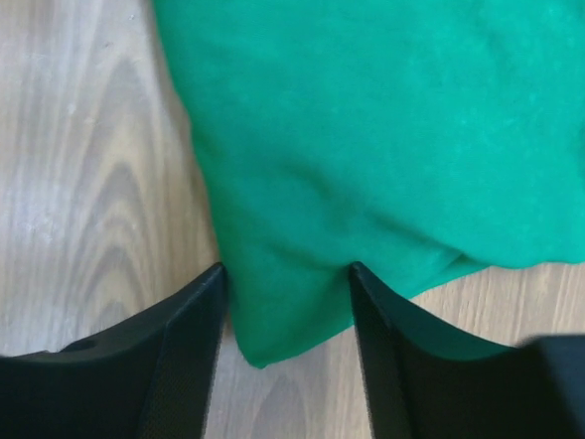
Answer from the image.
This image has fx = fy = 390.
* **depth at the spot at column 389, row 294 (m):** 0.108
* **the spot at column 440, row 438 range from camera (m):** 0.057
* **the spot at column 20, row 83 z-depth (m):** 0.127
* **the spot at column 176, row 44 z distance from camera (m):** 0.126
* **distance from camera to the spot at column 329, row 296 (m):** 0.152
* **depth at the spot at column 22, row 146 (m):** 0.129
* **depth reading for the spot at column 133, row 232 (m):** 0.143
